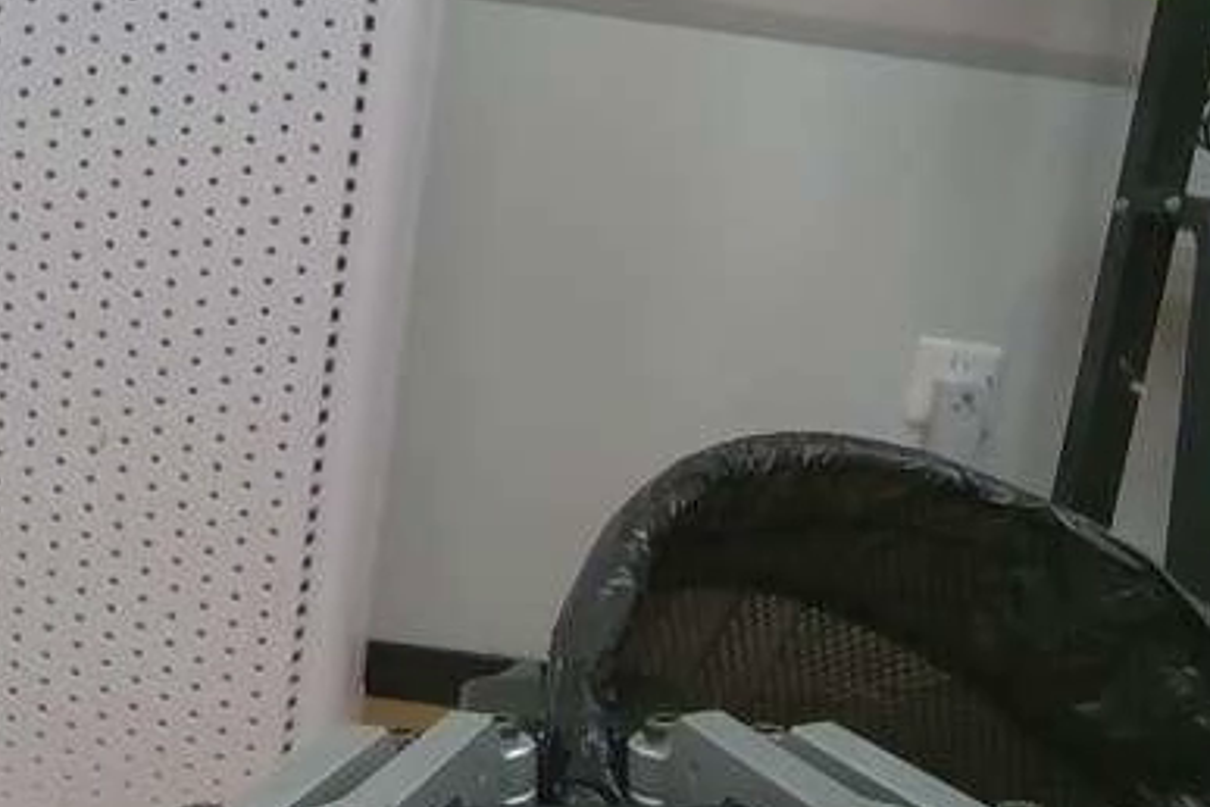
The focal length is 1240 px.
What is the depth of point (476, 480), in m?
1.218
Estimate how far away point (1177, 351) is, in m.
1.187
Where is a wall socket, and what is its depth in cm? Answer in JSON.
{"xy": [955, 376], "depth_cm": 118.3}
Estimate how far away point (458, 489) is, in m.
1.219
